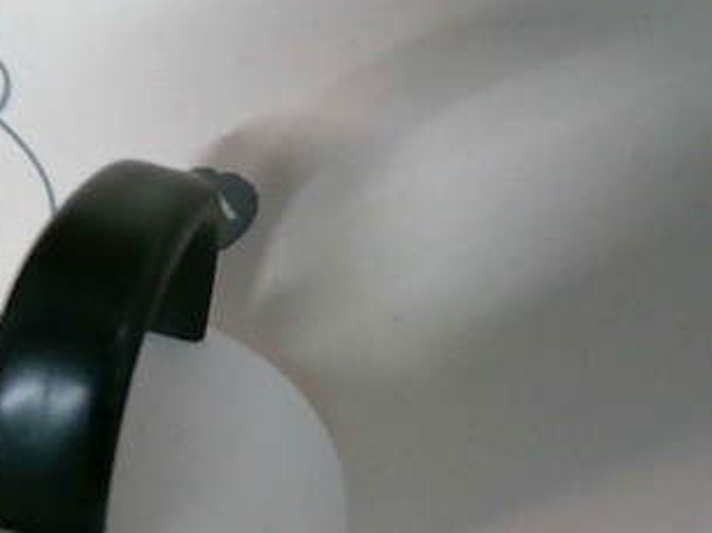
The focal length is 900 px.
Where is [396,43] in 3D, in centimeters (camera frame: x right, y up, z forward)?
(0.7, 3.8, 15.7)

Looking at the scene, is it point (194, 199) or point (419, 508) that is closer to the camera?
point (194, 199)

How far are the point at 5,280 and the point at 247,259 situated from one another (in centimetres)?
4.7

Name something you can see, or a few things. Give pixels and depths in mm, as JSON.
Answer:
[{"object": "cup", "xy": [187, 494], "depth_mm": 122}, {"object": "tray", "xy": [694, 122], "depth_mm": 159}]

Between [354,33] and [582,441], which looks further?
[582,441]

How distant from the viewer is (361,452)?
0.608ft

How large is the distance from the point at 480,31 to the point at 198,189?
61 millimetres

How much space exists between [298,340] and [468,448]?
4.2cm

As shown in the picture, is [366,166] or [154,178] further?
[366,166]

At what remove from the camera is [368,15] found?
15.6 cm

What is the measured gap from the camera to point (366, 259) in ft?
0.56

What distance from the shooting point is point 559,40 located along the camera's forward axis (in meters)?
0.15

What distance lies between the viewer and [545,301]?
172 millimetres

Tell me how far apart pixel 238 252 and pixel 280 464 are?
43 millimetres

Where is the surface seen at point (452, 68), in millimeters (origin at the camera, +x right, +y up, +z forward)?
(17, 34, 158)

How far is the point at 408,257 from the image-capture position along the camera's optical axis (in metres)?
0.17

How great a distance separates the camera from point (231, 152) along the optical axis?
165mm

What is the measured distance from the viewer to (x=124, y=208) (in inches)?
4.50
